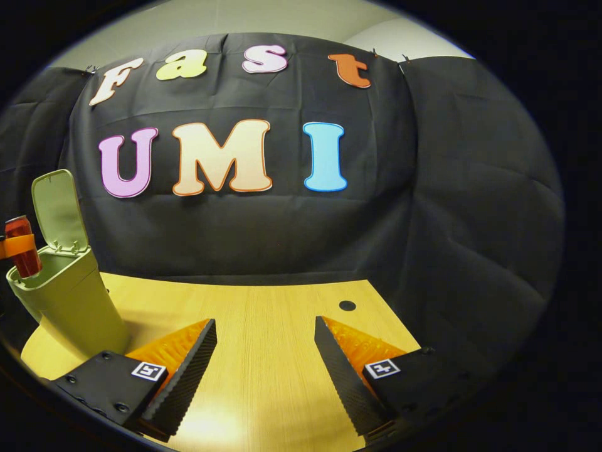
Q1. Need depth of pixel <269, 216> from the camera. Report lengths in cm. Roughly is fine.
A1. 71 centimeters

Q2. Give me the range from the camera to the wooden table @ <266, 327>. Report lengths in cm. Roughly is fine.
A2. 49 centimeters

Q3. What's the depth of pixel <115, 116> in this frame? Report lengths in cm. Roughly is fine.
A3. 43 centimeters

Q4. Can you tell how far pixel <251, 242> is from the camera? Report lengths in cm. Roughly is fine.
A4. 73 centimeters

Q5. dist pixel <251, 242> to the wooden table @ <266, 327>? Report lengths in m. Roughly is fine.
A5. 0.35 meters

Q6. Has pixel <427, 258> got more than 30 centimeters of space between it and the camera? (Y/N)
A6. Y

